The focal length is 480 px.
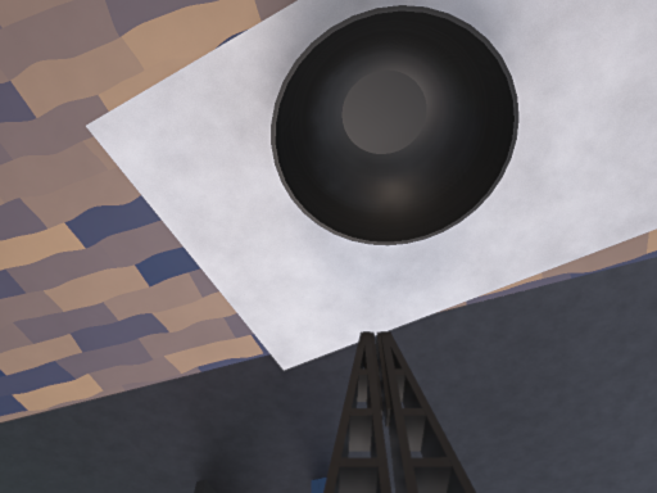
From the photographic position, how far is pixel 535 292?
57.49 inches

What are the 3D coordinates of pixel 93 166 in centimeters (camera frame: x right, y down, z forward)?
(-19.4, -6.6, 39.5)

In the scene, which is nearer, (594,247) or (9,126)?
(9,126)

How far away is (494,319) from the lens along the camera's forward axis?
1518 millimetres

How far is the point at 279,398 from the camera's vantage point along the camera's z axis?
1.713 metres

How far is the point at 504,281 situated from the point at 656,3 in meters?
0.247

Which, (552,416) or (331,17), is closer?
(331,17)

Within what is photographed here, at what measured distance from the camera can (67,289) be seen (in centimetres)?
46.4

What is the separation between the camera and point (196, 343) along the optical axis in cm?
50.3

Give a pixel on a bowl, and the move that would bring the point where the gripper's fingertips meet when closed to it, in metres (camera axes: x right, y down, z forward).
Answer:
[394,125], offset (0.036, -0.125, 0.215)

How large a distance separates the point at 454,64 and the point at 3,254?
0.424 meters

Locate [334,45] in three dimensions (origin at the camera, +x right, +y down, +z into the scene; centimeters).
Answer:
(0.4, -13.3, 31.8)

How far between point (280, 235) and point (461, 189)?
0.163 meters

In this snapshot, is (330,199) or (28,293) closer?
(330,199)

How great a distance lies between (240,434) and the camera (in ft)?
5.974

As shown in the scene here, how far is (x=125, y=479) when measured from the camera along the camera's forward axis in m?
1.974

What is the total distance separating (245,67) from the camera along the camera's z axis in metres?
0.354

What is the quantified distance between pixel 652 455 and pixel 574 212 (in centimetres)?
202.5
